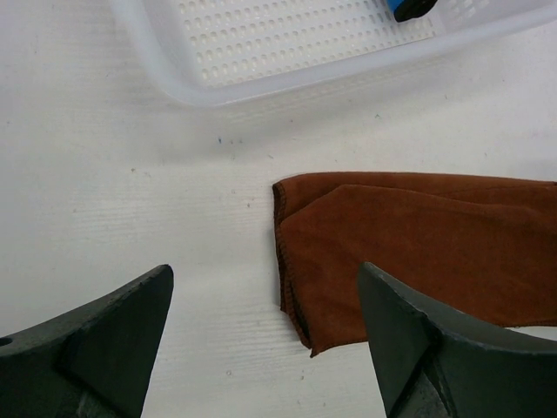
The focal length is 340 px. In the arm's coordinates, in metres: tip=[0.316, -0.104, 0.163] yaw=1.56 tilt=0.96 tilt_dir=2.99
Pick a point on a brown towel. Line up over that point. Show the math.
Brown towel: pixel (468, 239)
Where the gripper would land: (238, 258)
Offset right in the image ≈ 0.228 m
Offset up in the image ≈ 0.017 m
Image right, in the arm's axes = (cos(yaw), sin(yaw)) = (cos(1.56), sin(1.56)) = (0.011, 1.000)
Image up, in the arm's axes = (-sin(yaw), cos(yaw)) = (-1.000, 0.011)
Move = offset right × image right + offset up × image up = 0.228 × (0.011, 1.000) + 0.017 × (-1.000, 0.011) = (-0.014, 0.228) m
Target = tip + move = (0.316, -0.104) + (-0.014, 0.228) = (0.302, 0.124) m
Distance to move = √((-0.014)² + 0.228²) = 0.228 m
Lined up before the move (within 0.02 m)? 0.228 ≥ 0.02, so no
